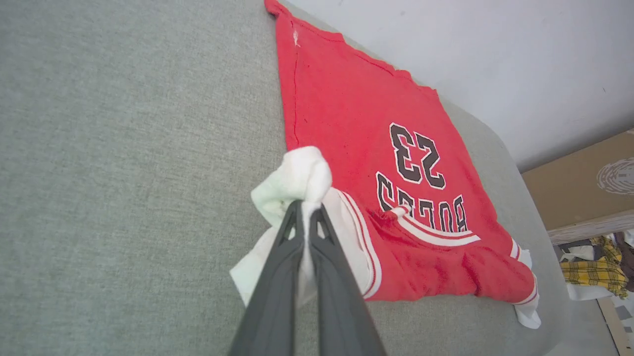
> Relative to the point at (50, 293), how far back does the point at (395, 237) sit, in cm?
roughly 10.6 centimetres
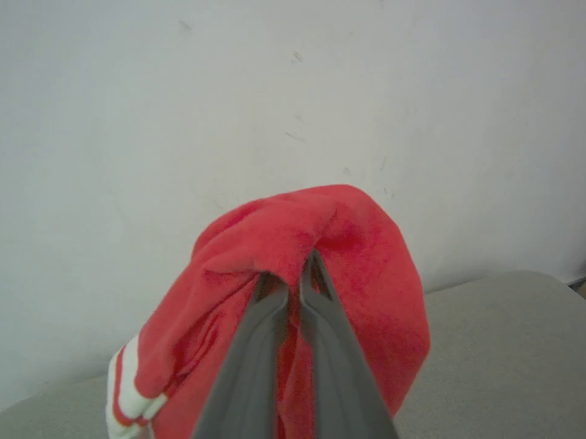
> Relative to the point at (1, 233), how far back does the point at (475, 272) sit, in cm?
roughly 39.3 centimetres
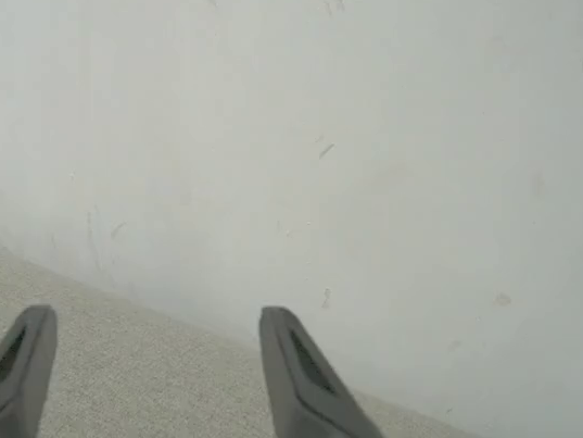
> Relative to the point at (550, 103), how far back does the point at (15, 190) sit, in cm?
roughly 19.1 centimetres
